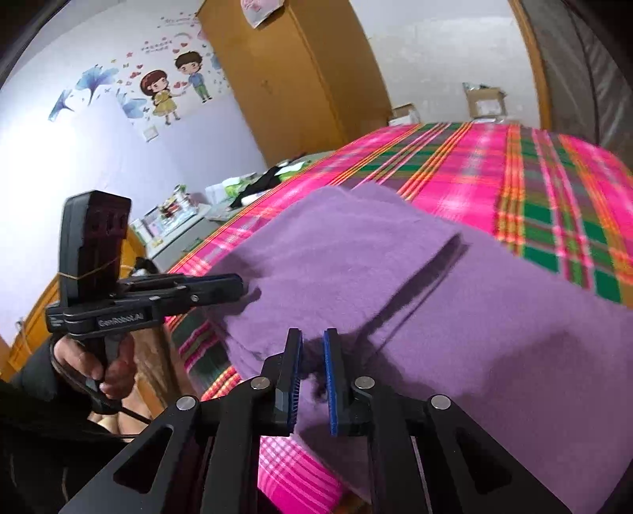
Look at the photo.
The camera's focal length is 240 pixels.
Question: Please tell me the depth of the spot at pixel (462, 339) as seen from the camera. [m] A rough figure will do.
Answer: Maybe 0.12m.

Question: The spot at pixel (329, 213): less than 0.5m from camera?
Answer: yes

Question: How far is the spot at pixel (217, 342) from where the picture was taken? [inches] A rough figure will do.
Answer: The camera is 8in from the spot at pixel (217, 342).

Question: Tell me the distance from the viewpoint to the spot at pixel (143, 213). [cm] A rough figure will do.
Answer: The camera is 124cm from the spot at pixel (143, 213).

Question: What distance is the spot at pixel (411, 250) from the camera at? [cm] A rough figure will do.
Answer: Approximately 15cm.

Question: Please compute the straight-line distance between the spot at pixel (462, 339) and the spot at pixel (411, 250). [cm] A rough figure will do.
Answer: approx 7cm

